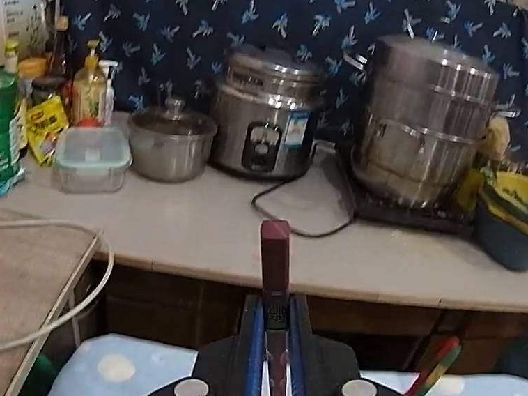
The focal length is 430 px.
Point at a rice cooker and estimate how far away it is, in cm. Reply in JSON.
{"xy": [267, 120], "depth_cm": 85.2}
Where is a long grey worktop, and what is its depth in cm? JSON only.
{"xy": [205, 224], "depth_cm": 74.3}
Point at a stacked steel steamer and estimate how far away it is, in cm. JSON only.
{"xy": [428, 120], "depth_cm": 76.1}
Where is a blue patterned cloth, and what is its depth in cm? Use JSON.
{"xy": [309, 1], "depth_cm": 99.9}
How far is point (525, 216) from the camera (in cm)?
73.0
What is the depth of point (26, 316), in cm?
42.7
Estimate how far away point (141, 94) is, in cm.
114.7
